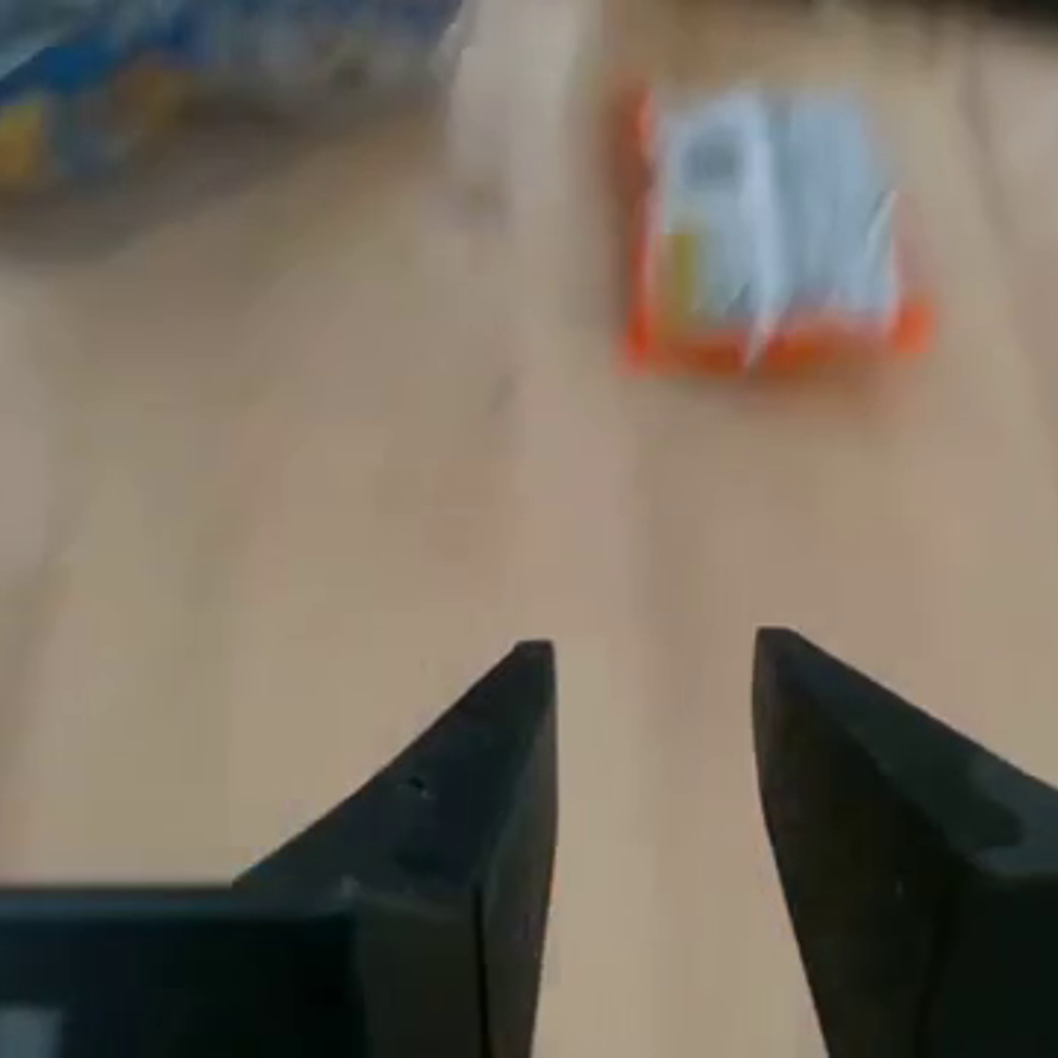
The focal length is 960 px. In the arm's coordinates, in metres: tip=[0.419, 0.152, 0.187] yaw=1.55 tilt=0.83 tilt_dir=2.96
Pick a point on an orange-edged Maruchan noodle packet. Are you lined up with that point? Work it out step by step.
Orange-edged Maruchan noodle packet: at (774, 289)
Spot straight below the gripper: (477, 879)
Gap right in the picture ≈ 0.102 m
Gap up in the picture ≈ 0.211 m
Picture right, in the arm's axes = (cos(yaw), sin(yaw)) = (cos(1.55), sin(1.55)) = (0.021, 1.000)
Picture up, in the arm's axes = (-sin(yaw), cos(yaw)) = (-1.000, 0.021)
Move = gap right × picture right + gap up × picture up = 0.102 × (0.021, 1.000) + 0.211 × (-1.000, 0.021) = (-0.209, 0.106) m
Target = tip + move = (0.419, 0.152) + (-0.209, 0.106) = (0.210, 0.258) m
Distance to move = √((-0.209)² + 0.106²) = 0.234 m
Lined up (within 0.02 m)? 0.234 ≥ 0.02, so no
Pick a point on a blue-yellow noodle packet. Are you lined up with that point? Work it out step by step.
Blue-yellow noodle packet: at (42, 86)
Spot straight below the gripper: (477, 879)
Gap right in the picture ≈ -0.155 m
Gap up in the picture ≈ 0.227 m
Picture right, in the arm's axes = (cos(yaw), sin(yaw)) = (cos(1.55), sin(1.55)) = (0.021, 1.000)
Picture up, in the arm's axes = (-sin(yaw), cos(yaw)) = (-1.000, 0.021)
Move = gap right × picture right + gap up × picture up = -0.155 × (0.021, 1.000) + 0.227 × (-1.000, 0.021) = (-0.230, -0.150) m
Target = tip + move = (0.419, 0.152) + (-0.230, -0.150) = (0.189, 0.002) m
Distance to move = √((-0.230)² + (-0.150)²) = 0.275 m
Lined up (within 0.02 m)? 0.275 ≥ 0.02, so no
